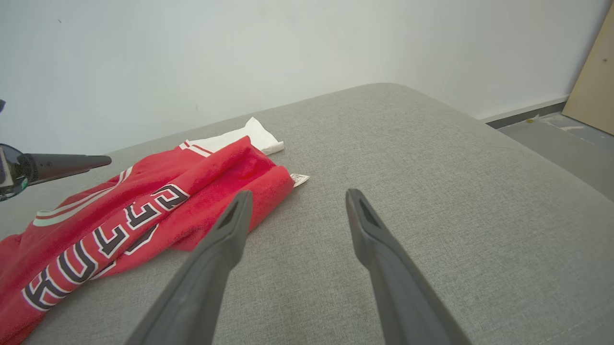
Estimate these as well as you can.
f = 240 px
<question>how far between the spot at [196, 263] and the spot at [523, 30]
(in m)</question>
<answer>I'd say 1.031 meters.</answer>
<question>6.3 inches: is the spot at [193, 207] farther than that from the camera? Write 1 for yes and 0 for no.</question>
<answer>1</answer>
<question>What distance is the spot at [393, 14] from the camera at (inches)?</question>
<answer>Roughly 22.8 inches.</answer>
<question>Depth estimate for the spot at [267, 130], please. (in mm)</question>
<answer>The depth is 385 millimeters.</answer>
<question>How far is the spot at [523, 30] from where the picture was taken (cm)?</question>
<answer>Its depth is about 66.3 centimeters.</answer>
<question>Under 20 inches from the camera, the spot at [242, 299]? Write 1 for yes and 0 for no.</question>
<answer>1</answer>
